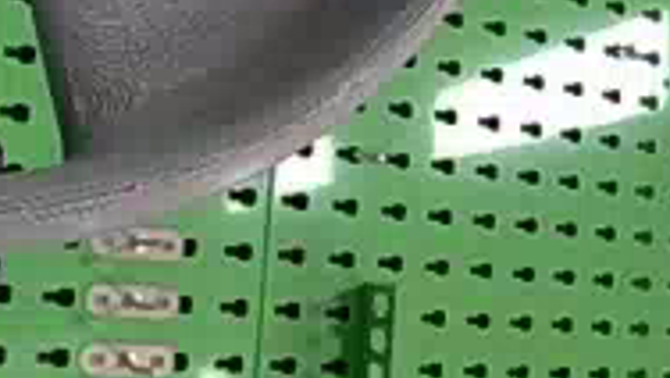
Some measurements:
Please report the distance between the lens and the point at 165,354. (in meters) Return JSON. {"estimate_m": 0.655}
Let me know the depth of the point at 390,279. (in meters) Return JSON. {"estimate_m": 0.738}
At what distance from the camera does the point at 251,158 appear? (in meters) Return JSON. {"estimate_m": 0.140}
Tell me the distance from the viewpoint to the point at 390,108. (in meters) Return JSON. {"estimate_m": 0.765}
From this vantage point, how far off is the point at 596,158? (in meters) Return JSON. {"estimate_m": 0.834}
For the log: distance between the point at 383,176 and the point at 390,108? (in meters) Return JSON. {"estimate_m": 0.071}
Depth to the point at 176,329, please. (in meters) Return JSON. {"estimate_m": 0.663}
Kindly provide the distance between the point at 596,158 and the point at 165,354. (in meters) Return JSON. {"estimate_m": 0.493}
